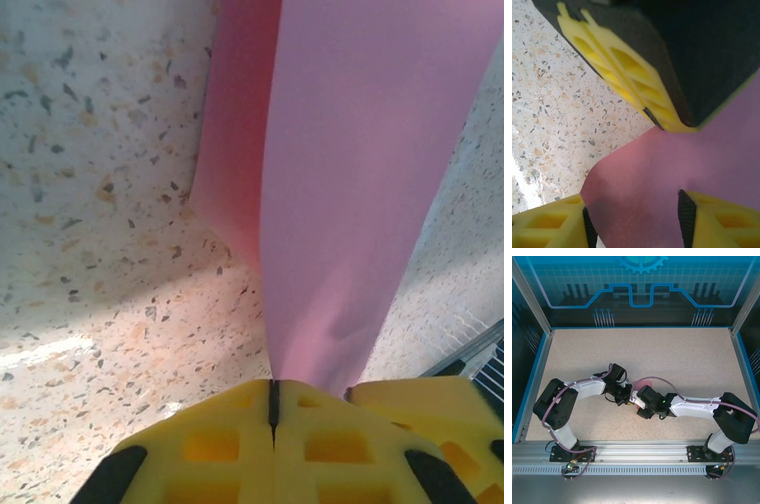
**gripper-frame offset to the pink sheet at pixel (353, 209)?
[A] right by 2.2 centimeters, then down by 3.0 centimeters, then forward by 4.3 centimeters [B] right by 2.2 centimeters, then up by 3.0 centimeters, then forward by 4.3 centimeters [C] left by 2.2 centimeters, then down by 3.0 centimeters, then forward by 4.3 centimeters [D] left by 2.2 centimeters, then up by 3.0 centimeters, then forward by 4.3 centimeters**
[B] right by 2.2 centimeters, then up by 3.0 centimeters, then forward by 4.3 centimeters

